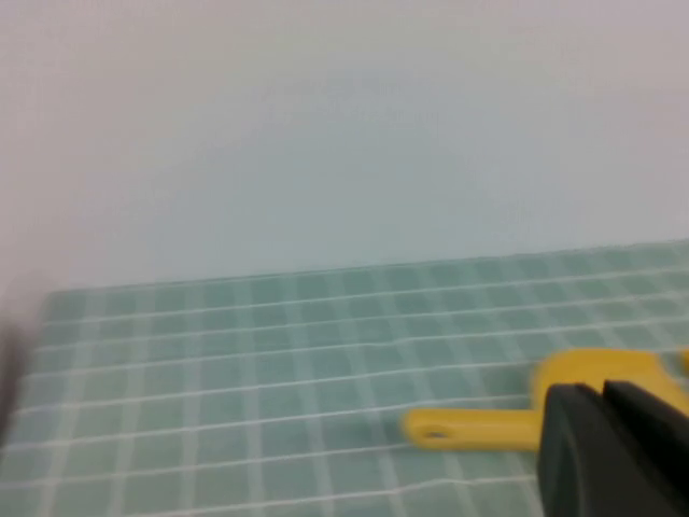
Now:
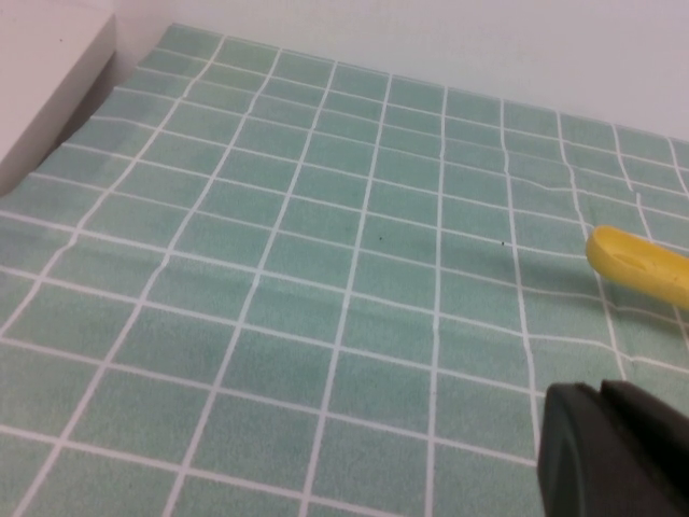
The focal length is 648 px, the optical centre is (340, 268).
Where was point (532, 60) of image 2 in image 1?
[353, 239]
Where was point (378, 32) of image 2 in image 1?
[231, 251]
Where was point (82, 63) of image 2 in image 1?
out of view
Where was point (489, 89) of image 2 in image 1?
[329, 266]
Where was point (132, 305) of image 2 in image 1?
out of view
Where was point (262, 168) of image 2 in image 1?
[168, 411]
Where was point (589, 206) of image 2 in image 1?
[423, 351]
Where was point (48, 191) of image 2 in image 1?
[8, 498]
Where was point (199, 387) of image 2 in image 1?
out of view
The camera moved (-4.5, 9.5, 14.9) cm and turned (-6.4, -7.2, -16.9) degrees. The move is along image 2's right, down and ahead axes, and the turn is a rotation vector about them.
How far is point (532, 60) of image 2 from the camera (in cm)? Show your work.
Same point in image 1: (353, 239)
Lens distortion: small
With the camera's turn undone = (353, 239) rotated by (6.4, 7.2, 16.9) degrees = (453, 183)
Disparity in y = 183 - 60 = 123 px
Pixels from centre = 183 - 268 = -85 px
Depth = (focal length * move down - pixels from centre * move ahead) / disparity = (648 * 9.5 - (-85) * 14.9) / 123 = (6156 - (-1266.5)) / 123 = 7422.5 / 123 = 60.3 cm
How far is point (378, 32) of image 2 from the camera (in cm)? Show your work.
Same point in image 1: (231, 251)
Lens distortion: small
With the camera's turn undone = (231, 251) rotated by (6.4, 7.2, 16.9) degrees = (332, 161)
Disparity in y = 161 - 32 = 129 px
Pixels from centre = 161 - 268 = -107 px
Depth = (focal length * move down - pixels from centre * move ahead) / disparity = (648 * 9.5 - (-107) * 14.9) / 129 = (6156 - (-1594.3)) / 129 = 7750.3 / 129 = 60.1 cm
